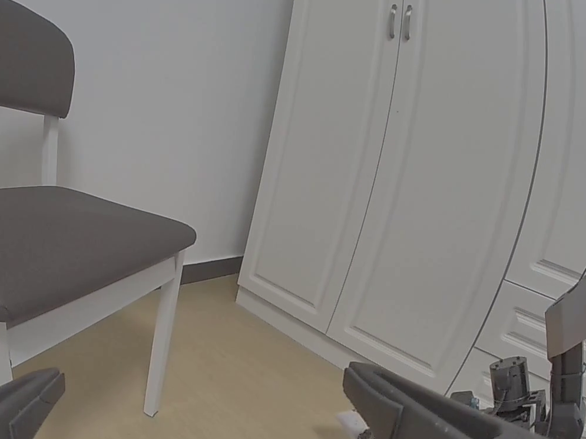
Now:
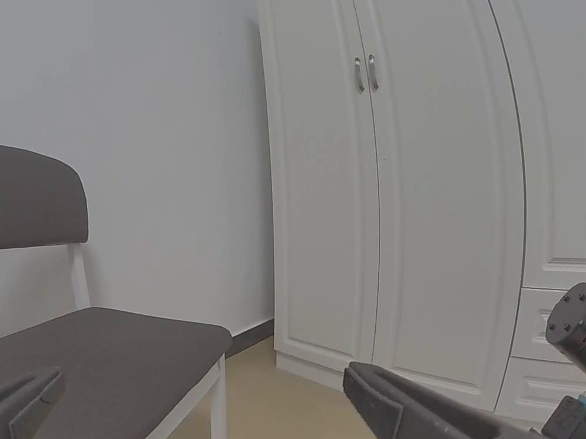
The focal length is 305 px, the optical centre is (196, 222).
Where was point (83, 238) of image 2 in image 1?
[62, 113]
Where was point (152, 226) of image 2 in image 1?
[140, 126]
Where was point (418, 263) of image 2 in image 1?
[404, 227]
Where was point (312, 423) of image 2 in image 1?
[258, 362]
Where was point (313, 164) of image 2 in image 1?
[321, 101]
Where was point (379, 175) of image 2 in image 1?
[387, 127]
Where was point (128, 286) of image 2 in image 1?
[101, 182]
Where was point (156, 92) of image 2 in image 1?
out of view
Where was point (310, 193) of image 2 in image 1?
[311, 131]
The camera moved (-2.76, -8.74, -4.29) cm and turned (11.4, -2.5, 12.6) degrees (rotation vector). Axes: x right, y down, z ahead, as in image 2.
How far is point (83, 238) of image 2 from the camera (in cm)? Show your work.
Same point in image 1: (62, 113)
Lens distortion: too large to triangulate
Depth by eye ≈ 70.1 cm
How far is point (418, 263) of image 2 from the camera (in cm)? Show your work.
Same point in image 1: (404, 227)
Lens distortion: too large to triangulate
Depth by eye ≈ 72.4 cm
